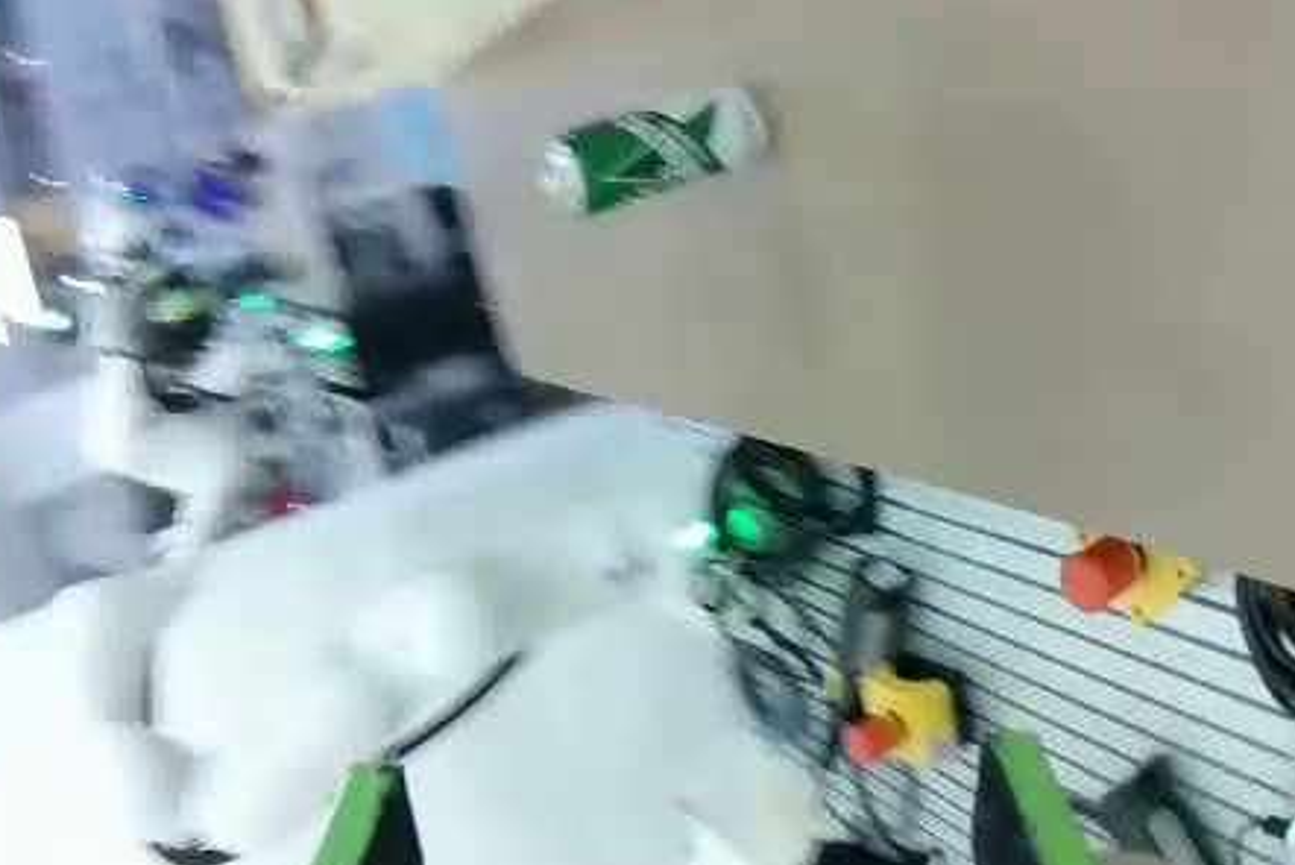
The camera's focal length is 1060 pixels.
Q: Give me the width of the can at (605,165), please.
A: About 4.7 cm across.
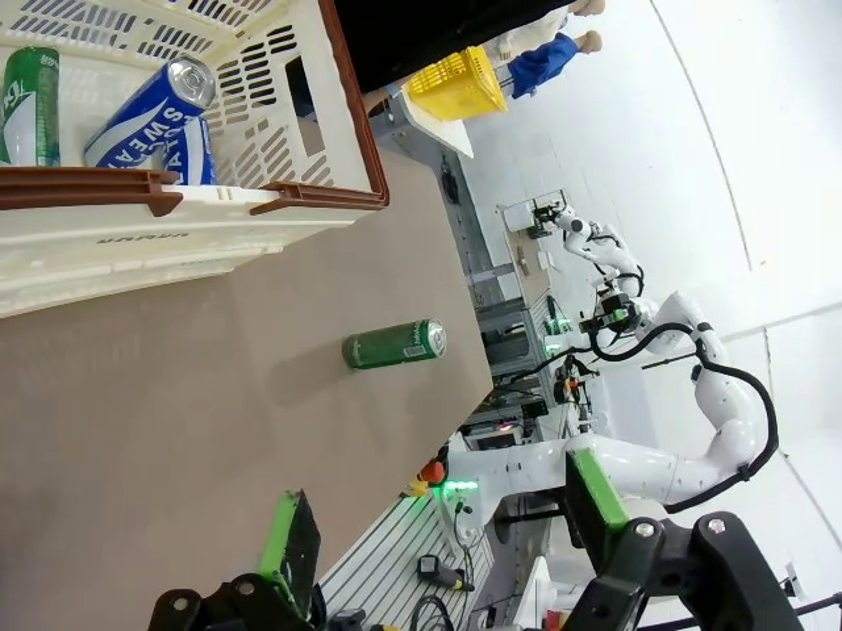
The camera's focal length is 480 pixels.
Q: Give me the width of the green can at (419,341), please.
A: About 4.8 cm across.
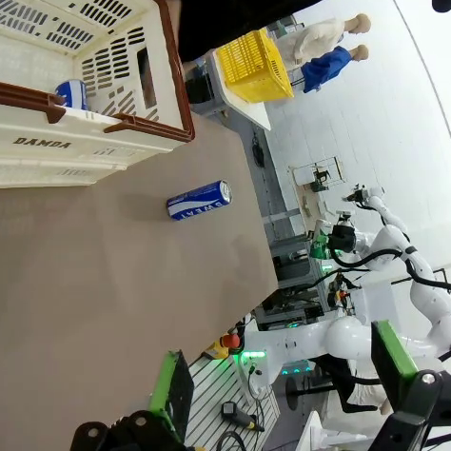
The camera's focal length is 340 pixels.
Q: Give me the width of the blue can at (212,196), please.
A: About 5.2 cm across.
